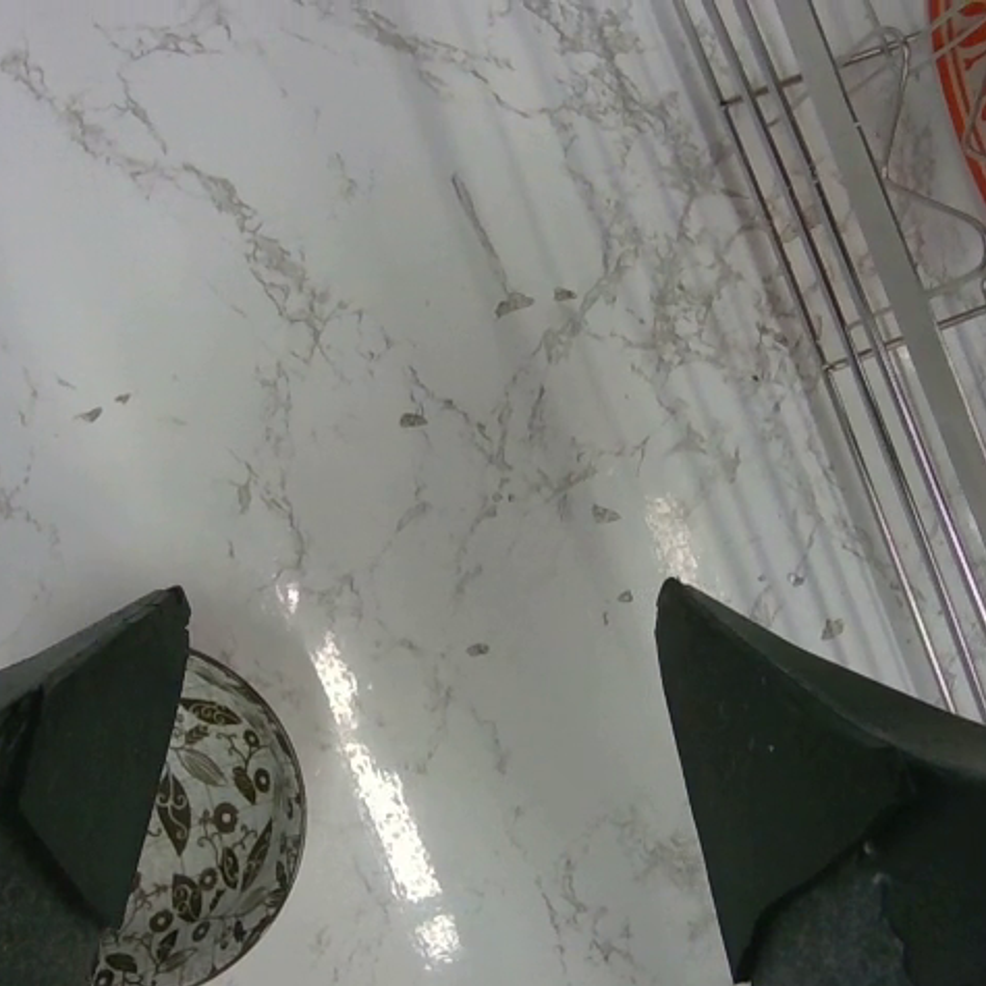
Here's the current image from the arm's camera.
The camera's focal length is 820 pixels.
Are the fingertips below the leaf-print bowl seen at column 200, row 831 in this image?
No.
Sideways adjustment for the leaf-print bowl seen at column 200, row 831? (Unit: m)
Left by 0.084 m.
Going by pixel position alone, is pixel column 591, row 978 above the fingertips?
No.
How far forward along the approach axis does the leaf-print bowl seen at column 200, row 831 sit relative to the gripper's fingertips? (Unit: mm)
About 18 mm.
